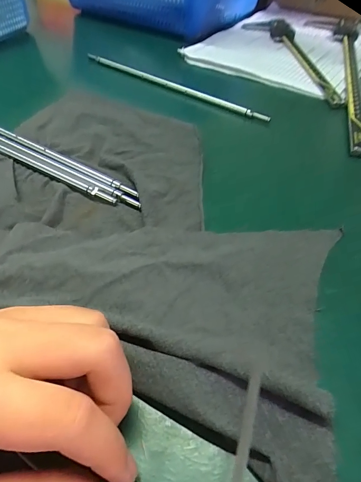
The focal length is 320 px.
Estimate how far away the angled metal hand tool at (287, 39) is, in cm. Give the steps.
Edge pixels: (250, 22), (344, 104)
True size across the line of sight ≈ 17.2 cm
Size in the image = sqrt((344 - 250)^2 + (104 - 22)^2) = 125 px
Depth = focal length * true size / size in the image = 320 * 17.2 / 125 = 44.0 cm
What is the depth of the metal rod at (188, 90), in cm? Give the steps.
Edge pixels: (87, 56), (269, 121)
True size across the line of sight ≈ 23.5 cm
Size in the image = sqrt((269 - 87)^2 + (121 - 56)^2) = 193 px
Depth = focal length * true size / size in the image = 320 * 23.5 / 193 = 39.0 cm
